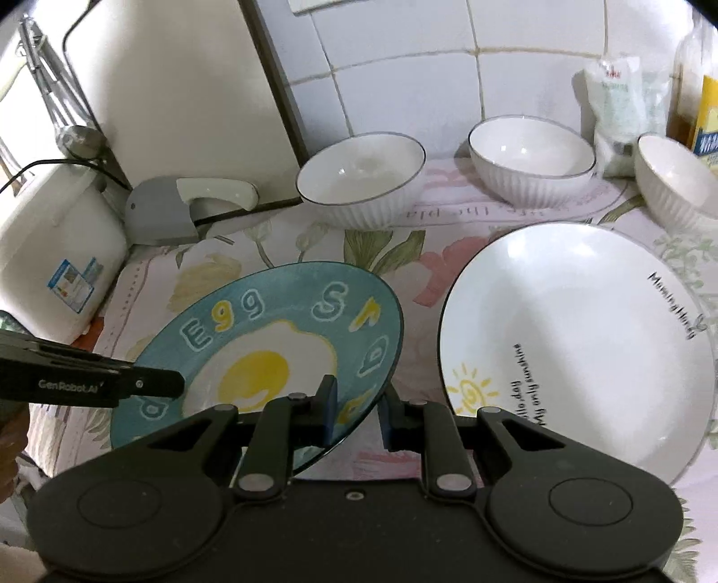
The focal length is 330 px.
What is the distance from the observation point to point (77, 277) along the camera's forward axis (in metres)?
0.332

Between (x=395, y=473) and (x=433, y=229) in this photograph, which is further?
(x=433, y=229)

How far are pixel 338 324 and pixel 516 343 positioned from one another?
0.375ft

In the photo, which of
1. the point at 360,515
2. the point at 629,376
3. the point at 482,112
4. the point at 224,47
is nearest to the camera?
the point at 360,515

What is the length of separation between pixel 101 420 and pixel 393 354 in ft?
1.081

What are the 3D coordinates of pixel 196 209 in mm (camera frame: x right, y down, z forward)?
(-202, -128, 379)

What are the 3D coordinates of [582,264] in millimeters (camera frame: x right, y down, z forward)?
(162, -32, 196)

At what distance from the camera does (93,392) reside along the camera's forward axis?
13.2cm

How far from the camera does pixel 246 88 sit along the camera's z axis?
267 mm

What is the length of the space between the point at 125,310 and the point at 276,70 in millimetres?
331

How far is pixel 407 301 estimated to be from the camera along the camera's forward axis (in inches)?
9.92

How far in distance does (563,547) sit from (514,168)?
323 mm

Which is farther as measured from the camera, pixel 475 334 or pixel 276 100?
pixel 276 100

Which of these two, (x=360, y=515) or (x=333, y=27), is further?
(x=333, y=27)

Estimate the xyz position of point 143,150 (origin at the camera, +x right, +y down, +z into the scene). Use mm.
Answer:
(-270, -206, 330)

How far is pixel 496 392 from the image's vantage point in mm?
182

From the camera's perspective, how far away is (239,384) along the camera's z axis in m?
0.193

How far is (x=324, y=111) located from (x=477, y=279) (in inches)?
10.31

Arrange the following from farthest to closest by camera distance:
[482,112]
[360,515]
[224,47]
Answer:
1. [482,112]
2. [224,47]
3. [360,515]

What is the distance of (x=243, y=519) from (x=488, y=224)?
0.288 m

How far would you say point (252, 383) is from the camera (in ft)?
0.624

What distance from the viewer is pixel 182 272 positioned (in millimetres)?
357

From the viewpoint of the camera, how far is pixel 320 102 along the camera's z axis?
319 millimetres
